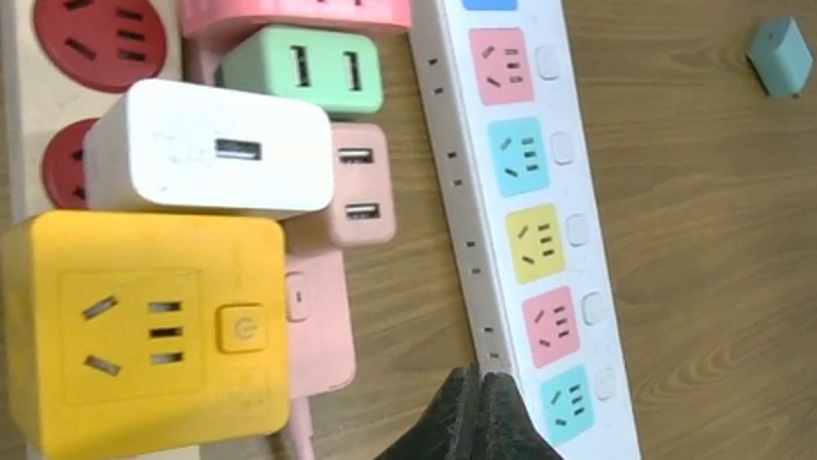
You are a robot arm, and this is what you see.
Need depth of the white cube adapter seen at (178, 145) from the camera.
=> Around 0.174m.
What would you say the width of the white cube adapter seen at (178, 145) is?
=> Around 0.032m.
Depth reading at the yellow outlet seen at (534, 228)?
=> Around 0.332m.
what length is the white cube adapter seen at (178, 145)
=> Around 0.071m.
